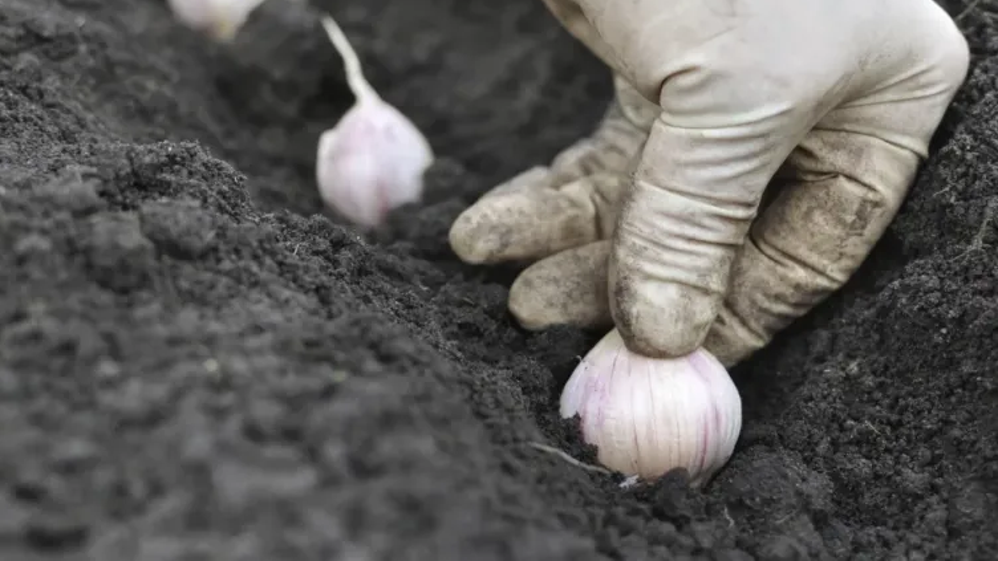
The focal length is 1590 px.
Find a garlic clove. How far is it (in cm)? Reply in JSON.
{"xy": [368, 149], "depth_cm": 34.5}
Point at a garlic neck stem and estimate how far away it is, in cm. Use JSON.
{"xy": [349, 62], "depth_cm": 36.0}
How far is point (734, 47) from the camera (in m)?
0.273
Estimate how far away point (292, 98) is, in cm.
38.5
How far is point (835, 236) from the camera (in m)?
0.297
